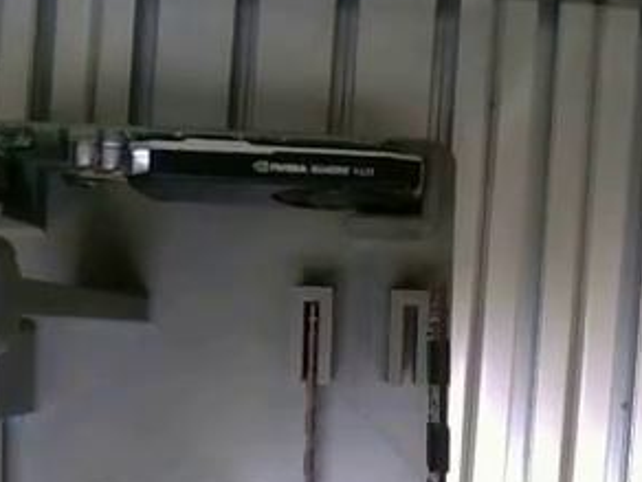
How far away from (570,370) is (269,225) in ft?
0.426

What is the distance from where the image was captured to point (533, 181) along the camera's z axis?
1.114 ft

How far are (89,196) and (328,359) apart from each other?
0.111 metres

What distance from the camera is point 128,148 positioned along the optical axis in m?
0.272

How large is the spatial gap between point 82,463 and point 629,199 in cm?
23.6

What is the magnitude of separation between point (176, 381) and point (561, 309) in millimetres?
152

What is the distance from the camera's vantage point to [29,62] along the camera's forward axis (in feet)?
1.171

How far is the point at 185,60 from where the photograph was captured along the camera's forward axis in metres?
0.353

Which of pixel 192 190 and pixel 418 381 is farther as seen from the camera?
pixel 418 381

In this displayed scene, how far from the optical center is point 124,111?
1.158 feet

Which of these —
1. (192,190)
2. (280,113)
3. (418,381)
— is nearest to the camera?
(192,190)

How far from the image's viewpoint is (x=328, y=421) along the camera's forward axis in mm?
328

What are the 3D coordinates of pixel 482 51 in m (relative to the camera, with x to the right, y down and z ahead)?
(0.063, -0.072, 0.346)

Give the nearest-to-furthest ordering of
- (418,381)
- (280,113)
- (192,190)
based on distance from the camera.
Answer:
(192,190), (418,381), (280,113)

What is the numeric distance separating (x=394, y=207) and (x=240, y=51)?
0.102 meters

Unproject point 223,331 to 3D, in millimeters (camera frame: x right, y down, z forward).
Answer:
(-37, 35, 334)

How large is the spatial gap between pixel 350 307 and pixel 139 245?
0.084 metres

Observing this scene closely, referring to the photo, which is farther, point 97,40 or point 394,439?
point 97,40

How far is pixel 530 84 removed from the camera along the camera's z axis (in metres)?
0.343

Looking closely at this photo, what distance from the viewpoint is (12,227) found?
341 millimetres

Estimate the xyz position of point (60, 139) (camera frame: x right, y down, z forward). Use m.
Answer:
(-0.078, -0.030, 0.274)

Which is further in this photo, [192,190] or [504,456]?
[504,456]

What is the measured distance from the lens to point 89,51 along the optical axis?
0.356 meters
